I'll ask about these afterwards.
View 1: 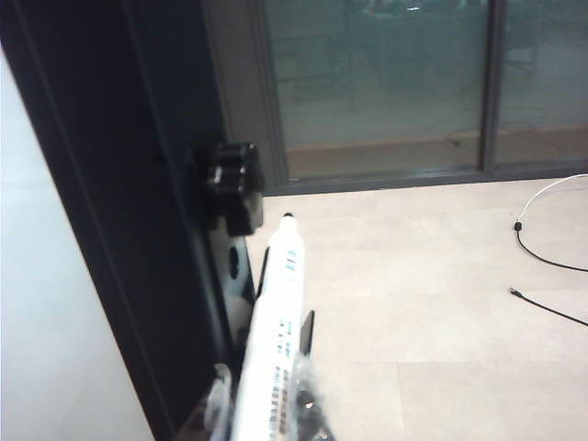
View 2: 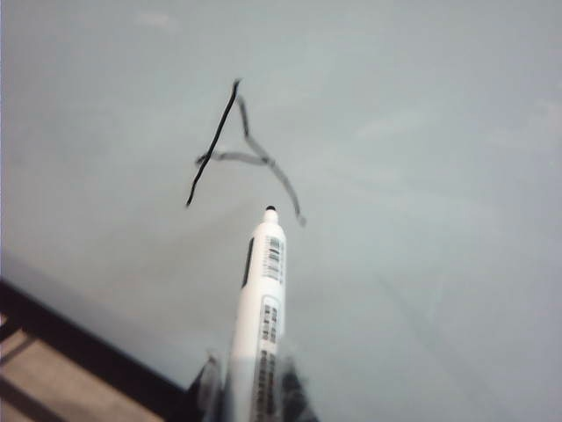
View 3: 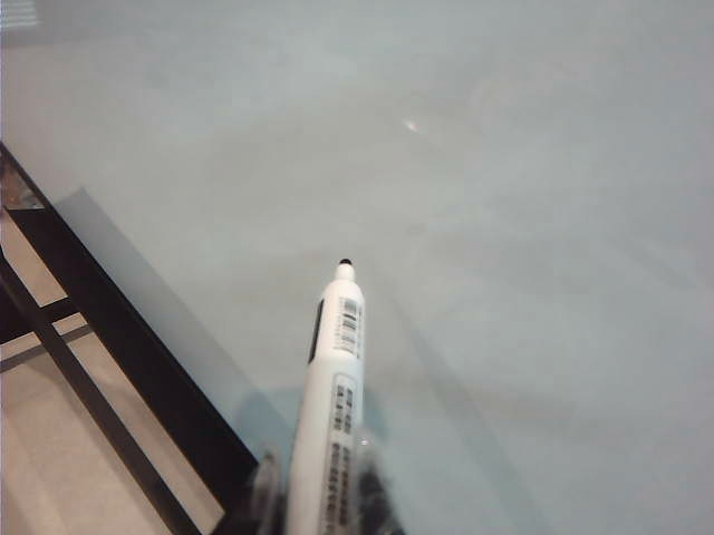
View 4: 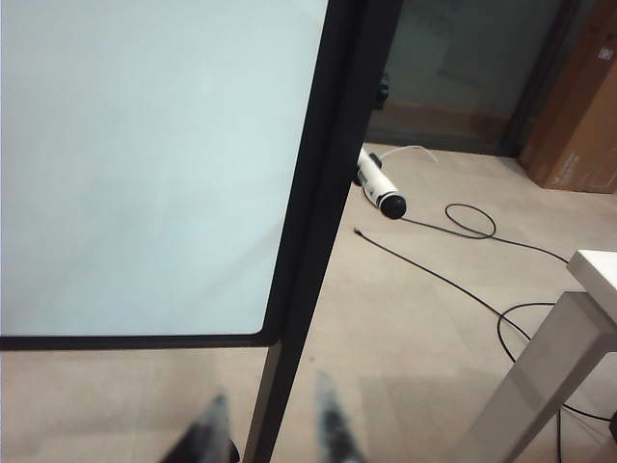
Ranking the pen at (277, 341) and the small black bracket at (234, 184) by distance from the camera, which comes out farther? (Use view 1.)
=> the pen
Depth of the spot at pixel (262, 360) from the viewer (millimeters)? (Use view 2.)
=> 96 millimetres
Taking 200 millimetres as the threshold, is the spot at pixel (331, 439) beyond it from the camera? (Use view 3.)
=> no
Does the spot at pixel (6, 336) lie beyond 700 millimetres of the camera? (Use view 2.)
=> no
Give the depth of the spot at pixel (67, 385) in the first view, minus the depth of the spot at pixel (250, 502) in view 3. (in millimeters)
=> 45 millimetres
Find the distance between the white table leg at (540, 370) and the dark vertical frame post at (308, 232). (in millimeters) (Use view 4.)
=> 356 millimetres
